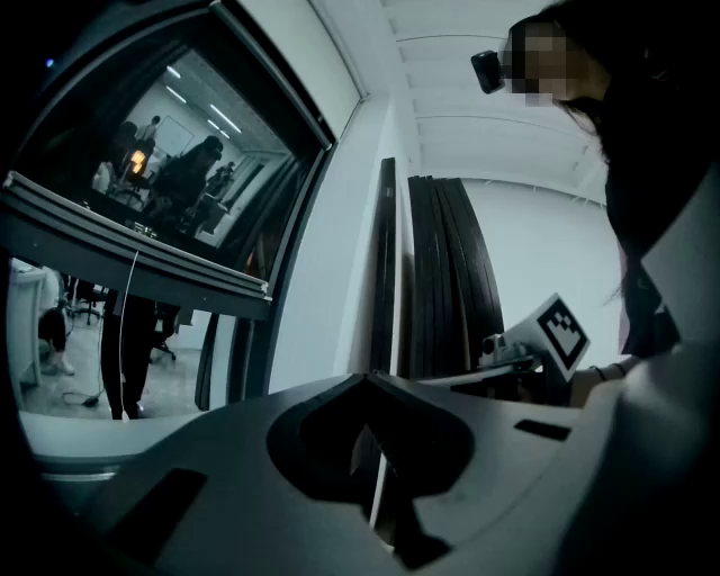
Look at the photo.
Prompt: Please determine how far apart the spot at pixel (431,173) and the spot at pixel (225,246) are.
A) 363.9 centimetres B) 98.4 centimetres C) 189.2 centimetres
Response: C

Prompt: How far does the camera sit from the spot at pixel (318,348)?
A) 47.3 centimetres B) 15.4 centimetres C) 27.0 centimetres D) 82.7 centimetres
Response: A

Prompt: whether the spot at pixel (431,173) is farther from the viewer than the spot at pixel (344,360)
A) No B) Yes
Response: B

